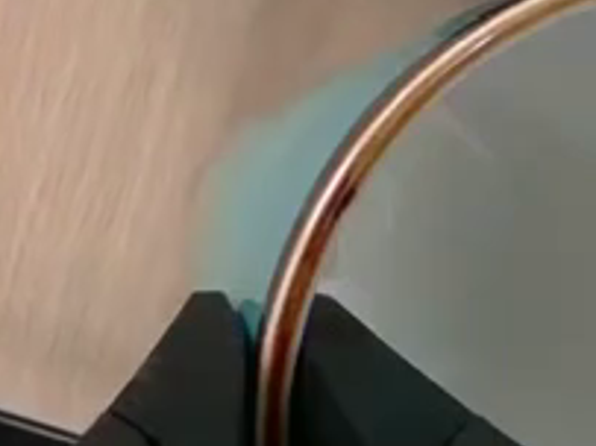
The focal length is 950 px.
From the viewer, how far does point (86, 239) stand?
21.3 cm

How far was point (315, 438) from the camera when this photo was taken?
0.277 ft

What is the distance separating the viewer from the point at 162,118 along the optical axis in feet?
0.70

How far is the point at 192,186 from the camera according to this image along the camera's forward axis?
0.701 ft

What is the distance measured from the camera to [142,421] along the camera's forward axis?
7.3 centimetres

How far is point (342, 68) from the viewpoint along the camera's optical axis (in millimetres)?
214

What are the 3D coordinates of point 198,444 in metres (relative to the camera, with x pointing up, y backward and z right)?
(-0.016, -0.070, -0.008)

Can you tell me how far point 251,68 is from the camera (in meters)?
0.21

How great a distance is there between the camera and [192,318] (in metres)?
0.10

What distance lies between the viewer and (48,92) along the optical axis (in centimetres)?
21.2

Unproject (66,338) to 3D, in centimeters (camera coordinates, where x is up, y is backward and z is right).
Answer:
(-2.6, -21.5, -5.3)

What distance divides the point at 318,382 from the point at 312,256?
0.047 ft

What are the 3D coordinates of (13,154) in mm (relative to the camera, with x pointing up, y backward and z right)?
(16, -212, -66)
